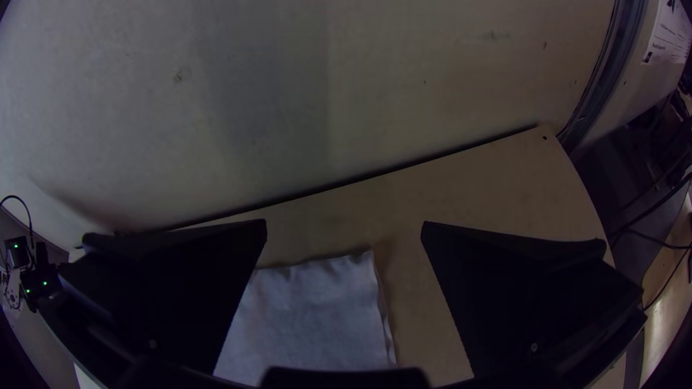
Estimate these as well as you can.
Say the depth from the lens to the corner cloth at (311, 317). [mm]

approx. 210 mm

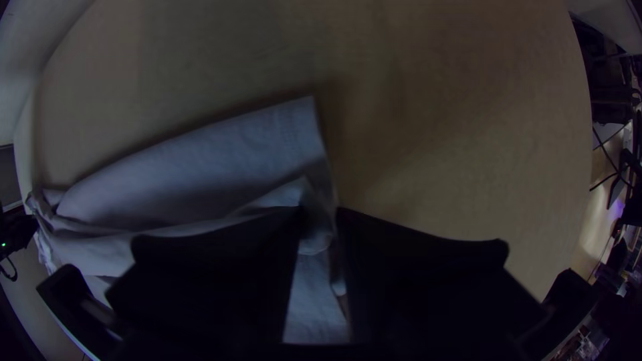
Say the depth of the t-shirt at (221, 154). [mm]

approx. 113 mm

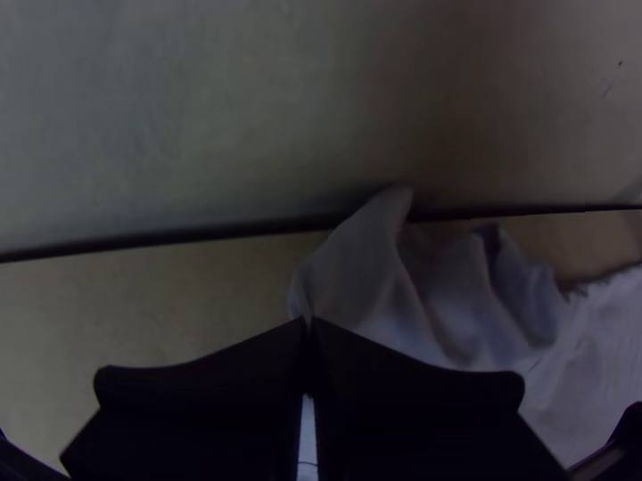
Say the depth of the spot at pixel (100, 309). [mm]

approx. 139 mm

